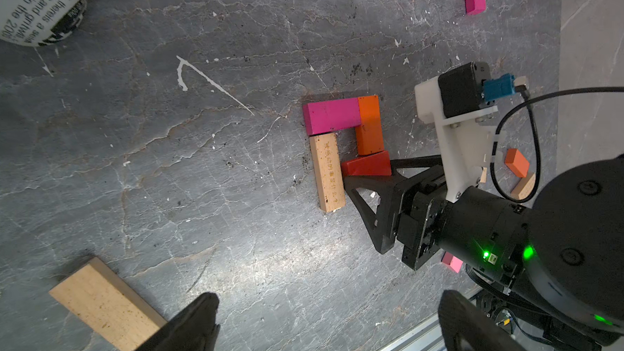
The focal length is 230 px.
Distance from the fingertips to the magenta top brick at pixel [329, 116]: 17.8 centimeters.
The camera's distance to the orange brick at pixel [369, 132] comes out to 26.4 centimeters.
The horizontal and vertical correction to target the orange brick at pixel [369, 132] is 4.5 centimeters to the right and 1.0 centimeters up.
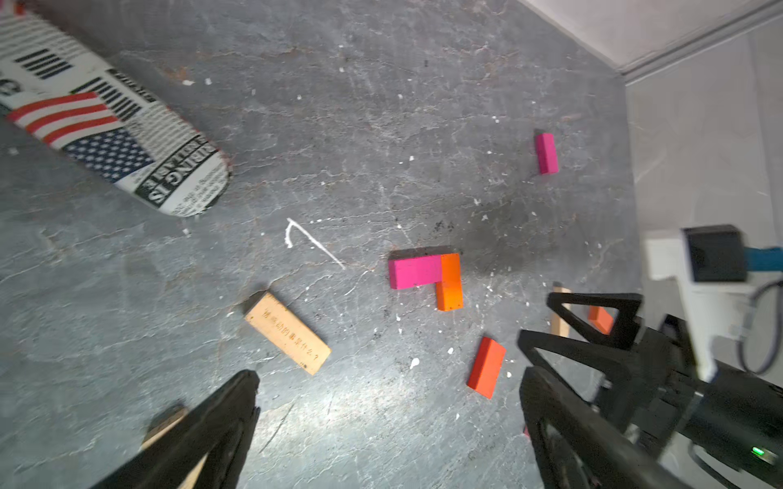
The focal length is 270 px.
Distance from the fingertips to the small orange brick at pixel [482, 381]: 28.3 centimeters.
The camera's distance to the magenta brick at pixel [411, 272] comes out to 29.0 centimeters.
